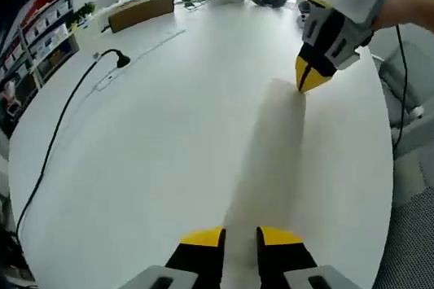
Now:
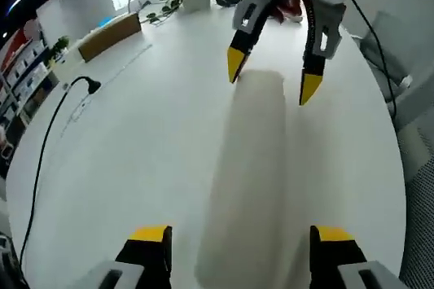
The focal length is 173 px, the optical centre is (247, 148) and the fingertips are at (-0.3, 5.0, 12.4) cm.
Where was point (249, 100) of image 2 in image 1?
[275, 108]
